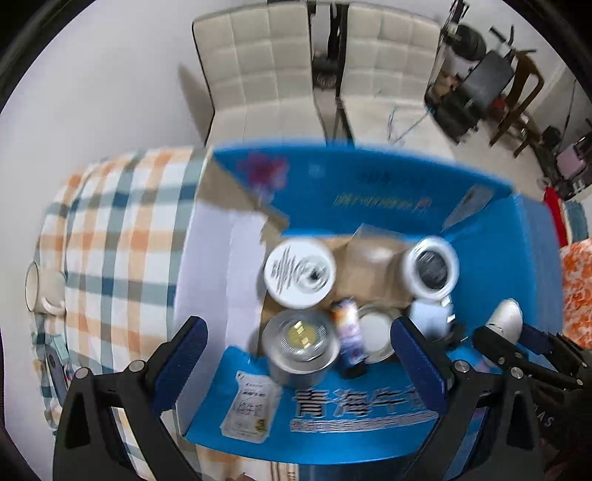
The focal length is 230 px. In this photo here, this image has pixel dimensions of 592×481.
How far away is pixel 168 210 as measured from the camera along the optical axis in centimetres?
28.5

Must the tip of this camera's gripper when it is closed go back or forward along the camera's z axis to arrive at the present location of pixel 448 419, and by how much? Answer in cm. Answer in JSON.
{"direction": "back", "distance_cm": 8.8}

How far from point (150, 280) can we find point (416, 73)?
107.0cm

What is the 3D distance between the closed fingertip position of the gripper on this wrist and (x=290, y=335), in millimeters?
66

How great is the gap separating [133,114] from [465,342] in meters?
0.945

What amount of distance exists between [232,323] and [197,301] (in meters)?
0.063

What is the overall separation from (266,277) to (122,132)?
0.675 m

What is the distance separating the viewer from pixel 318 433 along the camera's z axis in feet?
0.461

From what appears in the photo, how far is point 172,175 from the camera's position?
0.986ft

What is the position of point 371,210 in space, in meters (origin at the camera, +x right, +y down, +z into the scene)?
(0.078, -0.043, 0.230)

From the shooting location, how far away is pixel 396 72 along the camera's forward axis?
0.621 metres

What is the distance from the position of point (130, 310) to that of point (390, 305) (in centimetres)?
34.7

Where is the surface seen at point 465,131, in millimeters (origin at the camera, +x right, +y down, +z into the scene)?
(1158, -834, 1091)

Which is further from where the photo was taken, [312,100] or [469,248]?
[312,100]

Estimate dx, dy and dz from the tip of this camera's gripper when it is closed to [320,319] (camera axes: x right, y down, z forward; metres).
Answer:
(0.020, 0.027, 0.069)

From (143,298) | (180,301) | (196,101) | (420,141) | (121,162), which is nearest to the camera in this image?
(180,301)

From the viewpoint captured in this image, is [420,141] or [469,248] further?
[420,141]

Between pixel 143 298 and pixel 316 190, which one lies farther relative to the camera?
pixel 143 298

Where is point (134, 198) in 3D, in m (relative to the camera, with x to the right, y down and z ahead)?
(-0.265, -0.086, 0.290)

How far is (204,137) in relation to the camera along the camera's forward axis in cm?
98.9

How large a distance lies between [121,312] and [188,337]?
265 millimetres

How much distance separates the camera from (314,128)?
69.3 cm

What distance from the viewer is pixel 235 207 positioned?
214mm

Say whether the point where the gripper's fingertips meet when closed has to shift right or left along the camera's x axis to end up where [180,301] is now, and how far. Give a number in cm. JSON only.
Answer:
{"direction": "left", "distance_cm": 8.7}

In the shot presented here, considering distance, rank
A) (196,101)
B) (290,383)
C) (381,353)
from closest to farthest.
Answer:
(290,383) < (381,353) < (196,101)

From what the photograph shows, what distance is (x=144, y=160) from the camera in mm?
311

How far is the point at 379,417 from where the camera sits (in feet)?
0.503
